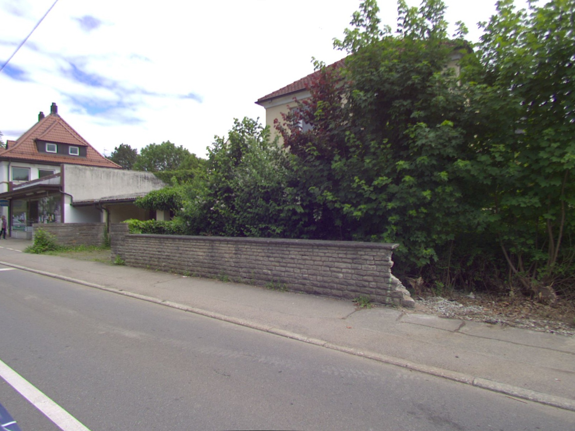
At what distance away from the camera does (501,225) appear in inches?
278

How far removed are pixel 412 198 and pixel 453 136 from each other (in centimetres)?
127

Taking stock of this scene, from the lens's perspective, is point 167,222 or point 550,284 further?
point 167,222

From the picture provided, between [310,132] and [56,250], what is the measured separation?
46.7ft

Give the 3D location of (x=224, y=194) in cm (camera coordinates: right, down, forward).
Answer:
(-169, -55, 946)

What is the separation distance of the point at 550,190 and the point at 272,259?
5014 millimetres

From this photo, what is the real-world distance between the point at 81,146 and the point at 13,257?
24.8m

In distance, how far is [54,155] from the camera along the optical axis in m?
33.0

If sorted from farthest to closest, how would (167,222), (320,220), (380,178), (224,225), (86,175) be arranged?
(86,175) → (167,222) → (224,225) → (320,220) → (380,178)

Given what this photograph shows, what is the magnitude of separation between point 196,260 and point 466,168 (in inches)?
240

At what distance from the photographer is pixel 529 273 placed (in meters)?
6.85

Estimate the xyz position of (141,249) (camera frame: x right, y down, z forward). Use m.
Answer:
(-4.19, 0.95, 10.05)

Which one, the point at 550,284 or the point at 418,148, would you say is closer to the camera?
the point at 550,284

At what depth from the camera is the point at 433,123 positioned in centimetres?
668

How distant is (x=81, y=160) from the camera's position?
3445cm

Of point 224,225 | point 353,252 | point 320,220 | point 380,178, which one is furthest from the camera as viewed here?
point 224,225

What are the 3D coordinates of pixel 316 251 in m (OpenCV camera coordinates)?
(0.52, 0.65, 6.70)

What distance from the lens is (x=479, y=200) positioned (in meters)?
6.96

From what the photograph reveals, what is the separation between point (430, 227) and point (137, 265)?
7849 mm

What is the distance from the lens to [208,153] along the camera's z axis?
10.2 m

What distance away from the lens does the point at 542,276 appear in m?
6.89

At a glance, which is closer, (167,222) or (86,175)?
(167,222)

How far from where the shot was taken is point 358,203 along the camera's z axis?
7.52 meters
